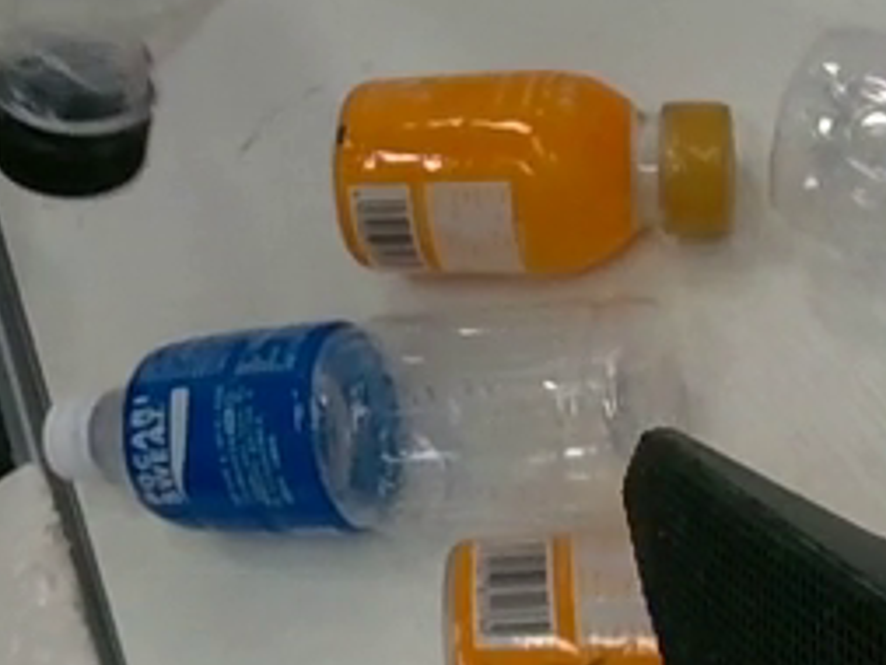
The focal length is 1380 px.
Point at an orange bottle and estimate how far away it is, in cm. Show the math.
Pixel: (464, 169)
Edges: (334, 173), (733, 173)
Size in pixels = 733 - 334 = 399 px
Physical size ~ 11.7 cm
Depth = focal length * physical size / size in pixels = 1380 * 11.7 / 399 = 40.5 cm
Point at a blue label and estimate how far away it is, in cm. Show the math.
Pixel: (222, 432)
Edges: (127, 427), (393, 427)
Size in pixels = 393 - 127 = 266 px
Physical size ~ 8.1 cm
Depth = focal length * physical size / size in pixels = 1380 * 8.1 / 266 = 42.0 cm
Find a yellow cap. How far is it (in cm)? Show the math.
Pixel: (695, 131)
Edges: (696, 103), (696, 239)
Size in pixels = 239 - 103 = 136 px
Physical size ~ 4.0 cm
Depth = focal length * physical size / size in pixels = 1380 * 4.0 / 136 = 40.6 cm
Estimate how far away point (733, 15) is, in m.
0.459
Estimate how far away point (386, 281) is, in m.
0.480
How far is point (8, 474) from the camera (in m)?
0.519
